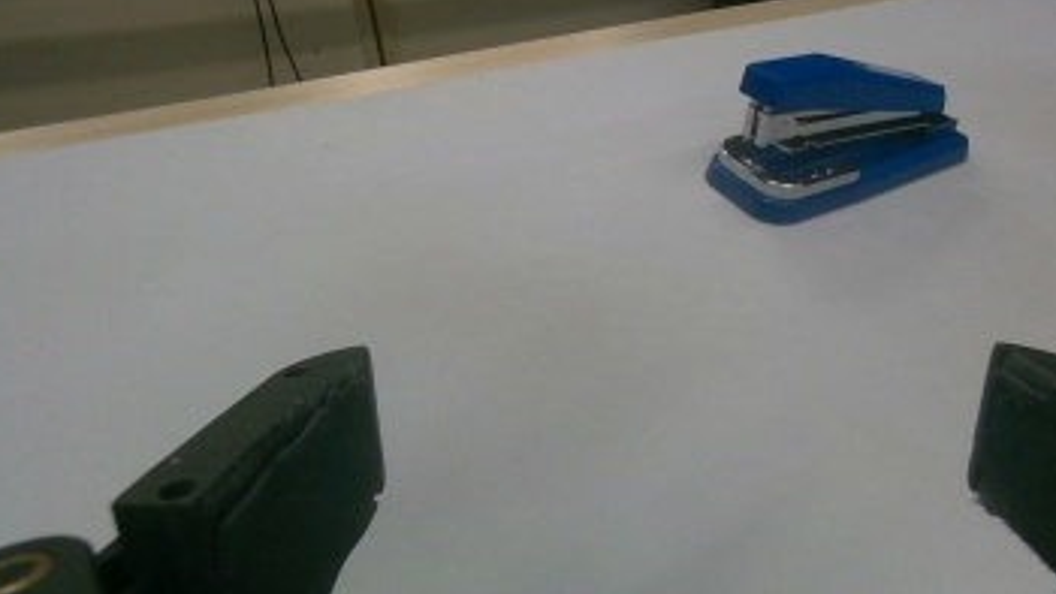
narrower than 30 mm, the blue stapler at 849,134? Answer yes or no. no
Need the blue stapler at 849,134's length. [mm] I make the blue stapler at 849,134 about 117 mm.
